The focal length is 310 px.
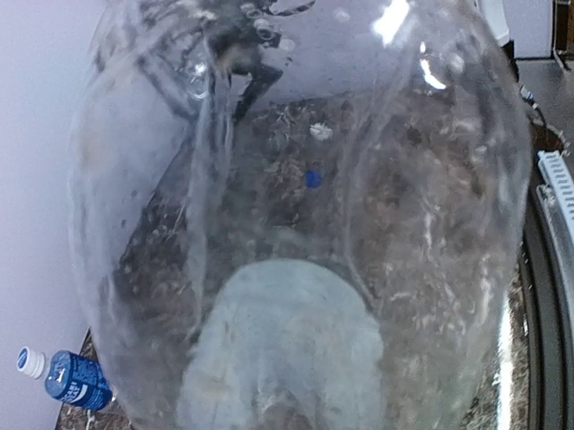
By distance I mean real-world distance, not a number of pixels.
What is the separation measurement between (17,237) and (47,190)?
0.368 ft

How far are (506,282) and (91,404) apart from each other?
49.9 cm

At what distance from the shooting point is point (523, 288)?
0.27 metres

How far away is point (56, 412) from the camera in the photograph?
16.15 inches

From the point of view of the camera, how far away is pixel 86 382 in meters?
0.26

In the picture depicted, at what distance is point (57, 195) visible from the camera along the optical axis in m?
0.50

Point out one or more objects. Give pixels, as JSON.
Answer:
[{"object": "clear bottle", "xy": [296, 269]}]

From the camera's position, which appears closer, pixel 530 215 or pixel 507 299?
pixel 507 299

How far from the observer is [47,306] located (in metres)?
0.46

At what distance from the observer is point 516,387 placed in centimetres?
21.5

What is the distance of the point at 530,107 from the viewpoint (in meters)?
0.39

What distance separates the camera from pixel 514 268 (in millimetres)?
288

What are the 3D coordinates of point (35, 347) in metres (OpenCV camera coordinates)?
(-0.459, 0.248, 0.413)

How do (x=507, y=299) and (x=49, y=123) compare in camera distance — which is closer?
(x=507, y=299)

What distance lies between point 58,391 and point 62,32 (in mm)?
686

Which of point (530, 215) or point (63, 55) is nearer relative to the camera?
point (530, 215)

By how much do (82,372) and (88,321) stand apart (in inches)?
12.80

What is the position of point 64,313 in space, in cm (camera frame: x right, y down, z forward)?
(-42.8, 19.6, 48.6)
